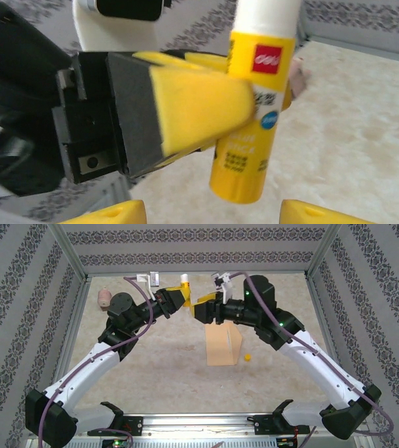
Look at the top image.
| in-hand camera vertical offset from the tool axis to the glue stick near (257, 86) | Up by 4.0cm. |
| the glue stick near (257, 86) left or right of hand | Right. |
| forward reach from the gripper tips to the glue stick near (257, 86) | 2.2cm. |
